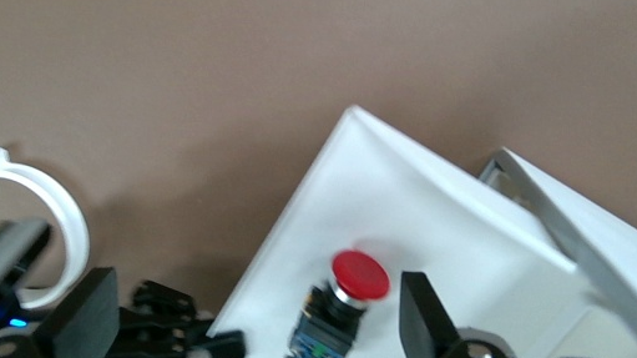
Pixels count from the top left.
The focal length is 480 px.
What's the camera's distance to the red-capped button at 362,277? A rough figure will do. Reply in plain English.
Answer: The range from the camera to the red-capped button at 362,277 is 30 centimeters.
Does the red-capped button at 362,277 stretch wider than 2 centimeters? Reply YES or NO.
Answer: YES.
